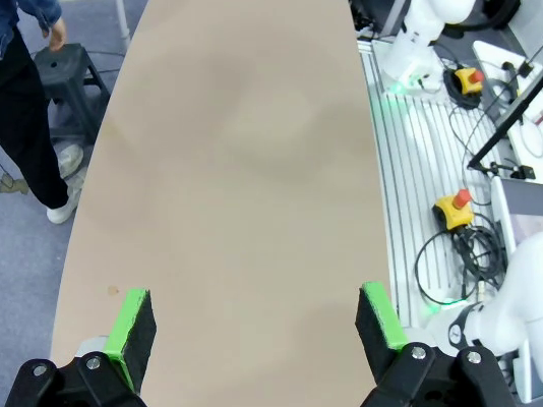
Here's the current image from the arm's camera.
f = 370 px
How far does the camera sit from point (x=22, y=273)?
Answer: About 1.376 m.
Is it the case that point (x=121, y=179) lies farther from the camera than point (x=39, y=282)?
Answer: No.
how far away is point (x=15, y=121) from the camera in this shot
Answer: 0.897 m.
What's the distance to point (x=375, y=73) from the camera position?
Answer: Roughly 1.084 m from the viewpoint.
Camera-to-point (x=161, y=57) range?
Answer: Approximately 0.825 m.
